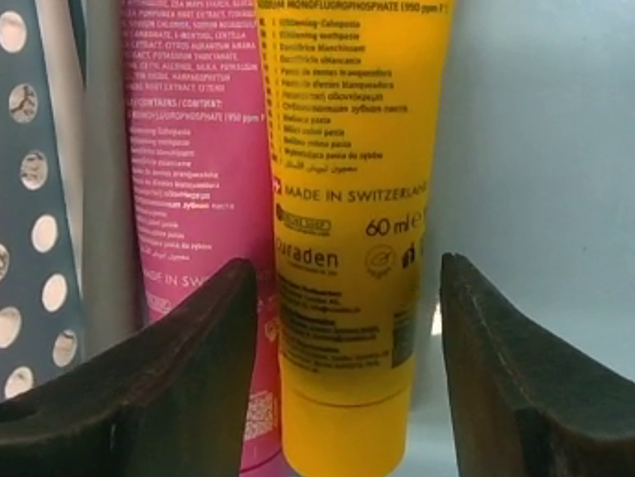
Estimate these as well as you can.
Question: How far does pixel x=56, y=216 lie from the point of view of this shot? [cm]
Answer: 16.6 cm

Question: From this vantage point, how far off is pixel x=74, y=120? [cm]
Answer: 15.9 cm

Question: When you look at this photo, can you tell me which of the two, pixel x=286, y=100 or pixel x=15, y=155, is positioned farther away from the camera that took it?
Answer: pixel x=15, y=155

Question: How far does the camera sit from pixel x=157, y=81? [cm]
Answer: 14.9 cm

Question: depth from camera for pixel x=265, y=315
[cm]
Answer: 15.8 cm

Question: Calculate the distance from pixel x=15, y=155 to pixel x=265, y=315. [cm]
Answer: 6.1 cm

